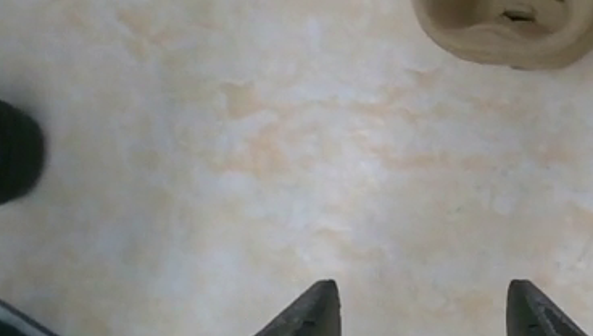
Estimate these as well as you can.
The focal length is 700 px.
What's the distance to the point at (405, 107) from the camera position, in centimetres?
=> About 47.3cm from the camera.
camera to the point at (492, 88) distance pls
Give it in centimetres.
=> 44.1cm.
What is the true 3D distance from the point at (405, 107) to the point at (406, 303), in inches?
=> Estimated: 5.2in.
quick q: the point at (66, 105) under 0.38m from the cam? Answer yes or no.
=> no
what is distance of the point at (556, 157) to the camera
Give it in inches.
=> I'd say 16.4in.
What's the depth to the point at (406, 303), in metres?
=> Somewhere near 0.465m.
